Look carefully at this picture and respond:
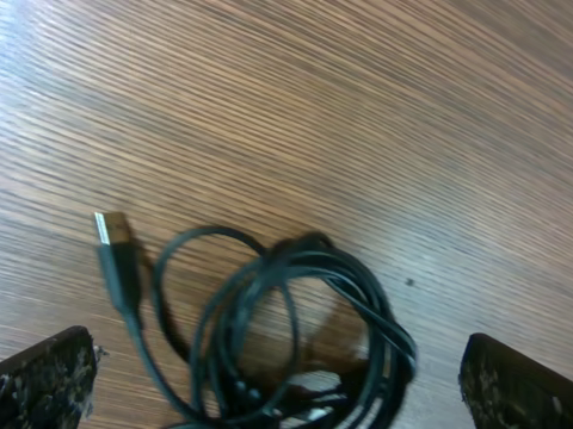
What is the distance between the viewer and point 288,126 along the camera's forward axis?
16.9 cm

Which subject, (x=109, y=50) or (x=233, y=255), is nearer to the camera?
(x=109, y=50)

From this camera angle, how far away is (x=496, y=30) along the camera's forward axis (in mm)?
182

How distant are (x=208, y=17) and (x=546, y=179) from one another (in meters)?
0.186

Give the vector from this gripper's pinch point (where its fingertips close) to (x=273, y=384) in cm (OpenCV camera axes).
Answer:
(-0.4, 5.1, 9.7)

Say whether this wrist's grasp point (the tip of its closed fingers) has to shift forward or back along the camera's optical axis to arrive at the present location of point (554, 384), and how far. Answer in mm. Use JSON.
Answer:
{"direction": "back", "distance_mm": 26}

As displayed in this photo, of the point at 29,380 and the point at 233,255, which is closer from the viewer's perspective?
the point at 29,380

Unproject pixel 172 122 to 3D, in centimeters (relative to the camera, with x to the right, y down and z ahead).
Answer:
(-4.7, -3.8, 15.9)

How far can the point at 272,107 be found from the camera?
166 millimetres

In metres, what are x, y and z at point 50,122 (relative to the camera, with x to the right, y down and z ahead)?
(-0.092, -0.036, 0.149)

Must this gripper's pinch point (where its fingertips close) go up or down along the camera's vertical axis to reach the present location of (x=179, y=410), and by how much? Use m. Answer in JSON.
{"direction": "down", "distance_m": 0.051}

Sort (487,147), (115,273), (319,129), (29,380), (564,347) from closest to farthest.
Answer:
(29,380) → (115,273) → (319,129) → (487,147) → (564,347)

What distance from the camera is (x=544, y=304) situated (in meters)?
0.221

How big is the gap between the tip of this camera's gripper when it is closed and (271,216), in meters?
0.087

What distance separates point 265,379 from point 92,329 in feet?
0.276

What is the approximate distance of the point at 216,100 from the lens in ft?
0.528

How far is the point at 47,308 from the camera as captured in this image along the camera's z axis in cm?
16.2

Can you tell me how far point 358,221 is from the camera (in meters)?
0.185

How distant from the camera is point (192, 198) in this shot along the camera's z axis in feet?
0.545

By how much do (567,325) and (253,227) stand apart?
0.198m

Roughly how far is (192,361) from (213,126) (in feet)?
0.348

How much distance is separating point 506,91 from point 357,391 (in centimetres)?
16.3

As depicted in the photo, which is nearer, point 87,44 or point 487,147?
point 87,44

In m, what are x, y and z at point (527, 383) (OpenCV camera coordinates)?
(0.046, 0.032, 0.073)

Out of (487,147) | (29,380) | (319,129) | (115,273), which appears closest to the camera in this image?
(29,380)

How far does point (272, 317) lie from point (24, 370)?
12.3 cm

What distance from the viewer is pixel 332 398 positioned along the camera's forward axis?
0.189 m
